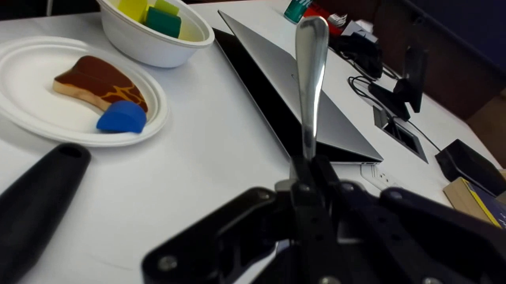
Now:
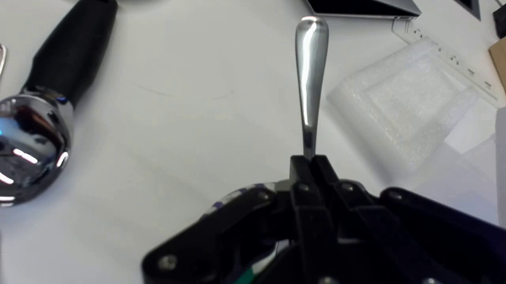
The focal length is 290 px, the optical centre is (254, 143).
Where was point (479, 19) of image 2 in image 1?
[427, 162]
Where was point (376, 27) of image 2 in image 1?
[348, 172]
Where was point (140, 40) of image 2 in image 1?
[111, 197]
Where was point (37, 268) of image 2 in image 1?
out of view
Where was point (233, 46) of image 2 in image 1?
[214, 199]
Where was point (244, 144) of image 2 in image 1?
out of view
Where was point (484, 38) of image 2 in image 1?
[436, 179]
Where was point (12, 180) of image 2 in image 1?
out of view
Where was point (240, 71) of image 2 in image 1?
hidden
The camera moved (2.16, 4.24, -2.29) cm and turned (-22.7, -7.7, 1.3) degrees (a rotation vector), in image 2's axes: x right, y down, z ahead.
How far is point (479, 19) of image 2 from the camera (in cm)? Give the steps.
Same point in image 1: (427, 162)
Lens distortion: small
Corrected for the turn = (427, 162) rotated by (22.7, 7.7, -1.3) degrees = (497, 34)
Parallax in x = 497 - 479 = 18 px
Pixels from centre = 497 - 254 = 243 px
Depth = (focal length * move right - pixels from centre * move ahead) / parallax = (290 * 2.16 - 243 * (-2.29)) / 18 = (626.4 - (-556.47)) / 18 = 1182.87 / 18 = 65.7 cm
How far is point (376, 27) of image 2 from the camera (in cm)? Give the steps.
Same point in image 1: (348, 172)
Lens distortion: small
Corrected for the turn = (348, 172) rotated by (22.7, 7.7, -1.3) degrees = (398, 50)
Parallax in y = 50 - 27 = 23 px
Pixels from centre = 50 - 143 = -93 px
Depth = (focal length * move down - pixels from centre * move ahead) / parallax = (290 * 4.24 - (-93) * (-2.29)) / 23 = (1229.6 - 212.97) / 23 = 1016.63 / 23 = 44.2 cm
